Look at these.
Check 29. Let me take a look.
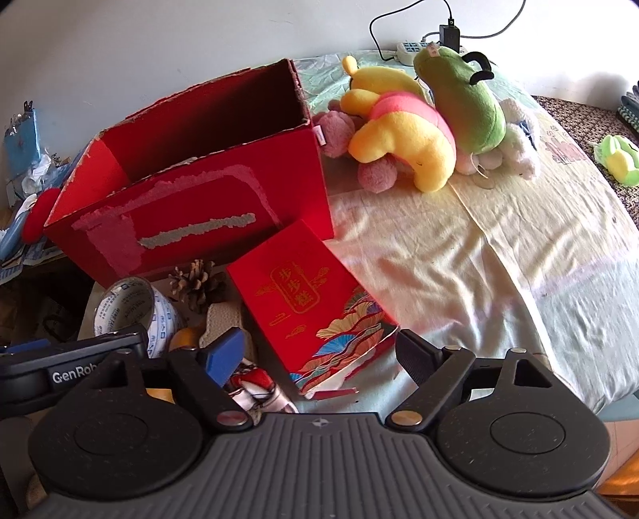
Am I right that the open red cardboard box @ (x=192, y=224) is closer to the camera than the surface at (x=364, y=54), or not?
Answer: yes
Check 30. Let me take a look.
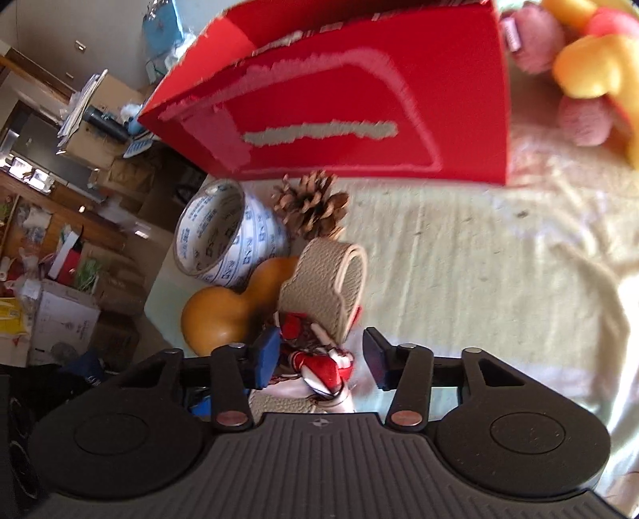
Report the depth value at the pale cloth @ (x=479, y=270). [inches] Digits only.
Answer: 6.3
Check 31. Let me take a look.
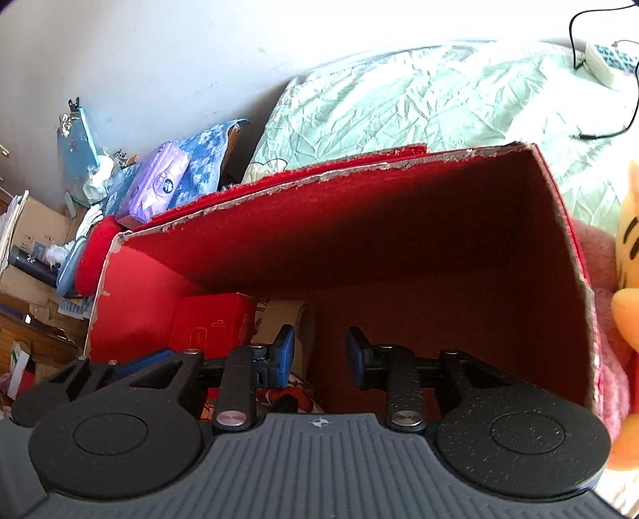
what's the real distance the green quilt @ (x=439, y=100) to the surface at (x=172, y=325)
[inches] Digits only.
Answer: 16.2
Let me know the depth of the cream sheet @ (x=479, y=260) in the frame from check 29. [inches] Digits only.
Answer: 9.9
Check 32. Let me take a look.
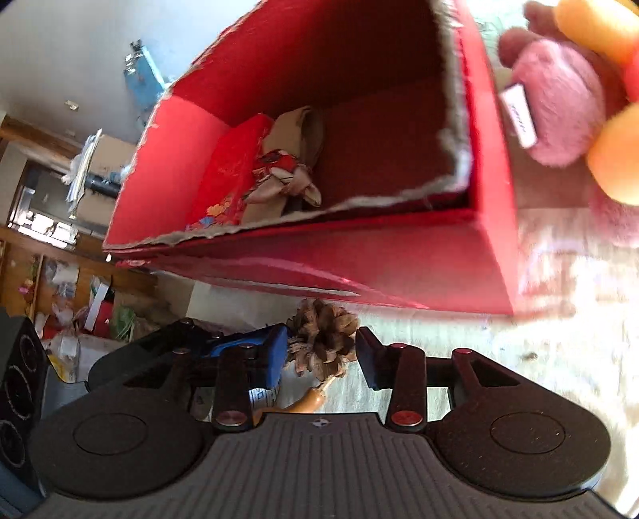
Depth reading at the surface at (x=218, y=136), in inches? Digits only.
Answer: 13.4
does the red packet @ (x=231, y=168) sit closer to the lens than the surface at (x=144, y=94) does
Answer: yes
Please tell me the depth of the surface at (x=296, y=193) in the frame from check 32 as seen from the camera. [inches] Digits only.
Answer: 9.4
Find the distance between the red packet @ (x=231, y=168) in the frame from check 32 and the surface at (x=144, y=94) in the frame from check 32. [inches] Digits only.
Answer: 34.2
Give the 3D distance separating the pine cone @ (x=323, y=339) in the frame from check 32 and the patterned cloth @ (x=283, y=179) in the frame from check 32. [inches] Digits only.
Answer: 5.6
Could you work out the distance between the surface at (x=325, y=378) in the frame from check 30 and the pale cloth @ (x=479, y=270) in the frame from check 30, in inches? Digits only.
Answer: 4.3
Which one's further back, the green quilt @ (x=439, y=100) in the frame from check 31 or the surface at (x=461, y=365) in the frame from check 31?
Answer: green quilt @ (x=439, y=100) in the frame from check 31
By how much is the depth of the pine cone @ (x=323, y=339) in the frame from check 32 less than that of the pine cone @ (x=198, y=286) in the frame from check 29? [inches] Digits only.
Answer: 3.7
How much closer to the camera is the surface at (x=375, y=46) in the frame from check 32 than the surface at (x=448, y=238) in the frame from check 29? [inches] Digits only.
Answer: 2.9
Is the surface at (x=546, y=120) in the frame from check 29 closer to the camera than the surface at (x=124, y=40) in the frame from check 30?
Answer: yes
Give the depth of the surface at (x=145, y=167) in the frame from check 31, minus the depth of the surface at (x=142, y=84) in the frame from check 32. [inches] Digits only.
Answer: -11.3
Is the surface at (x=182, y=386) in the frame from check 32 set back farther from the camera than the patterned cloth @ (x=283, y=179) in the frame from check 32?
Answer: no
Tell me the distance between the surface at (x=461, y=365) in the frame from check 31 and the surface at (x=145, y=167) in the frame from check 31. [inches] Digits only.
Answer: 22.5
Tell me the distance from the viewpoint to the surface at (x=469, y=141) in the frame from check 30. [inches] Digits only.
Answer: 5.5
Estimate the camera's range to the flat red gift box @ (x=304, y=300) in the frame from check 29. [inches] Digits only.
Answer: 7.6
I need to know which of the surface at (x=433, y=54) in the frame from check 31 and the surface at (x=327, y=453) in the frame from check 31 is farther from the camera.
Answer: surface at (x=433, y=54) in the frame from check 31
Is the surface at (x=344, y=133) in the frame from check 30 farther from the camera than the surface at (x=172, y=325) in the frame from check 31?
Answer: no
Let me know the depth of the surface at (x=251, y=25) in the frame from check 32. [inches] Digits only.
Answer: 7.5
